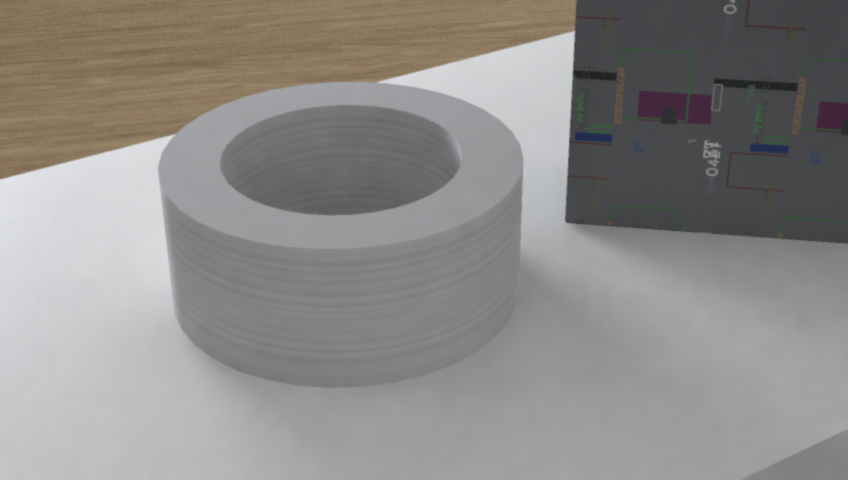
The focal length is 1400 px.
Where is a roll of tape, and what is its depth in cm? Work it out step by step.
Location: (343, 268)
Edge pixels: (165, 235), (520, 235)
Apparent span = 520 - 165 = 355 px
True span ≈ 10.9 cm
Distance from the camera = focal length · true span / apparent span = 1400 · 10.9 / 355 = 43.0 cm
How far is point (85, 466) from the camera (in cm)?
38.5
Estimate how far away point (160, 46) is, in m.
3.36
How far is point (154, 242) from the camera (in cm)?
49.0
